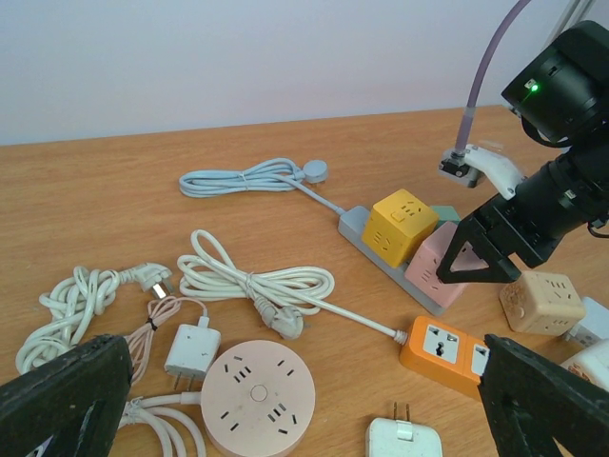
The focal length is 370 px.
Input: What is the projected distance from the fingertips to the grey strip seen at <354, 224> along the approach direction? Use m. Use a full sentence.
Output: The grey strip seen at <354, 224> lies ahead of the gripper tips, along the gripper axis, by 0.369 m.
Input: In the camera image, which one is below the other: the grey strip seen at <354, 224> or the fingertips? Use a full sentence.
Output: The fingertips appear below the grey strip seen at <354, 224> in the camera image.
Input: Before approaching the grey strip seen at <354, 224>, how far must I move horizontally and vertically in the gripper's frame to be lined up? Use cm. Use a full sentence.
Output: The alignment correction needed for the grey strip seen at <354, 224> in the gripper's frame is 6.2 cm right and 13.9 cm down.
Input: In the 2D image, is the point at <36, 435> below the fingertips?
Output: Yes.
